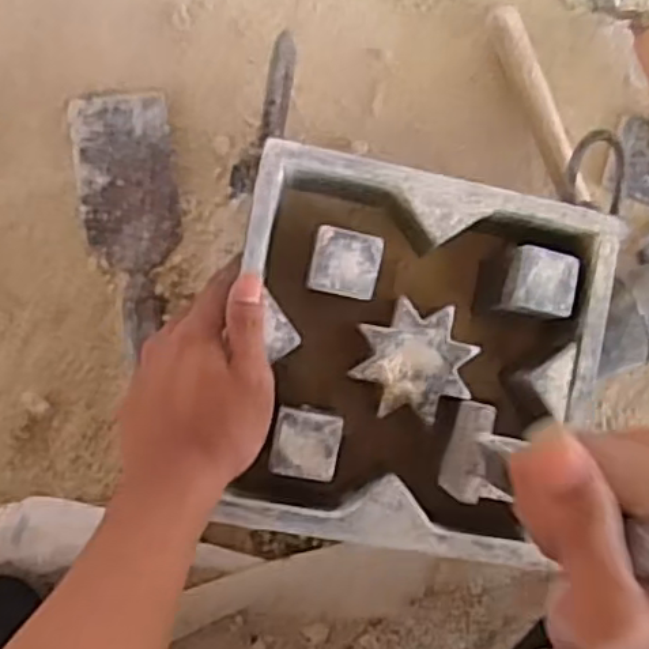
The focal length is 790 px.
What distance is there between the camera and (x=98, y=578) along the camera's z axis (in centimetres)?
36.5

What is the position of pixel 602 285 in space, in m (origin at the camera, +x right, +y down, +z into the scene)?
(0.175, -0.025, 0.479)

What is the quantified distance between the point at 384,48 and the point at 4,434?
0.405 meters

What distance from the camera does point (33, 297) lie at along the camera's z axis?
60.9 cm

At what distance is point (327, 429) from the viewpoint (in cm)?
47.3

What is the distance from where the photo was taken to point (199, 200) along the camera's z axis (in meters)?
0.607

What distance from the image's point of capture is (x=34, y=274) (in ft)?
1.995

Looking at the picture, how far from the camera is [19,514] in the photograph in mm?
582

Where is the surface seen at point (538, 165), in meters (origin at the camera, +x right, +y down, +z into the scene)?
(0.171, -0.127, 0.615)

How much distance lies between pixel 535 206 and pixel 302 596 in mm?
332

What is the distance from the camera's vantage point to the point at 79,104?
602 mm

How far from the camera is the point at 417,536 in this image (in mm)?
472

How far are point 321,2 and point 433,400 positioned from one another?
1.101 ft

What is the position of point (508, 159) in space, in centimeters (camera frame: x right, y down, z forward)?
(14.8, -13.1, 61.8)

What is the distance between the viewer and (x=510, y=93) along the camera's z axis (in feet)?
2.024

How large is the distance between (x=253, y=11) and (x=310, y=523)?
386 millimetres

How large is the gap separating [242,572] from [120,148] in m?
0.322
